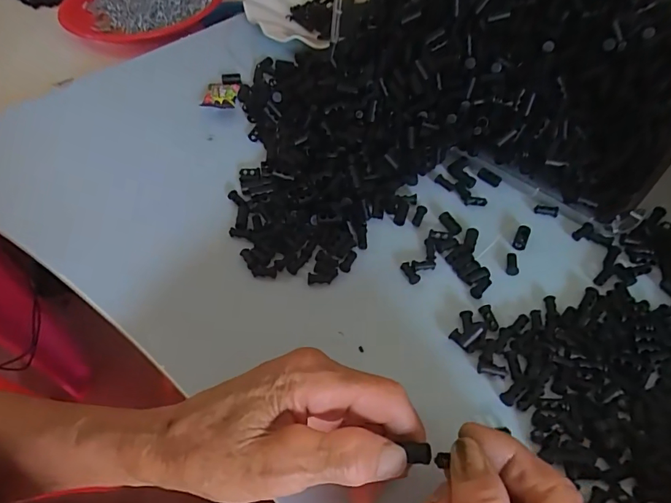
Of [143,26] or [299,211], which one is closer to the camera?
[299,211]

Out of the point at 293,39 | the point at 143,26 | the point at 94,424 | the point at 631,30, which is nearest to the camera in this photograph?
the point at 94,424

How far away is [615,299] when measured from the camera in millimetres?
296

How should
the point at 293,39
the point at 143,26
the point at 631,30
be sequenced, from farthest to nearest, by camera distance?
1. the point at 143,26
2. the point at 293,39
3. the point at 631,30

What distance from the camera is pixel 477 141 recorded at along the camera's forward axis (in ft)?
1.21

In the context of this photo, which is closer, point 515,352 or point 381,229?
point 515,352

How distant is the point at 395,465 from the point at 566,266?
0.20 metres

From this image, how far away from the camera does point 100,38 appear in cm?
64.2

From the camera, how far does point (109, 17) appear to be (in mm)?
701

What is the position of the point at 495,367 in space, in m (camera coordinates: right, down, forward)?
(0.095, 0.068, 0.270)

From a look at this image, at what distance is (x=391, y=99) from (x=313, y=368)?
0.25 meters

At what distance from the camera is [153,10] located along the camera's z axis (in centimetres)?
65.8

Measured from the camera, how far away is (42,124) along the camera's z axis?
1.694 ft

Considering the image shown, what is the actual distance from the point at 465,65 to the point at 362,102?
0.284 feet

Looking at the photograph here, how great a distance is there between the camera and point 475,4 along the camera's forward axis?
36.1 centimetres

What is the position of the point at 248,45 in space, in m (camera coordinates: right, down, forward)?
(-0.094, -0.222, 0.493)

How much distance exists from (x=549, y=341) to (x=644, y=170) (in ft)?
0.47

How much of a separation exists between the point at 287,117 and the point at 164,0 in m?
0.43

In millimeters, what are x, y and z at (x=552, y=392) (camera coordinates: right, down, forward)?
(123, 80, 260)

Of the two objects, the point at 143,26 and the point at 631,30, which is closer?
the point at 631,30

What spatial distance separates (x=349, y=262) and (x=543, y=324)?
0.13 meters

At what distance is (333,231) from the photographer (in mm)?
328

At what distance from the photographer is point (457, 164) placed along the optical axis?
37.2 centimetres
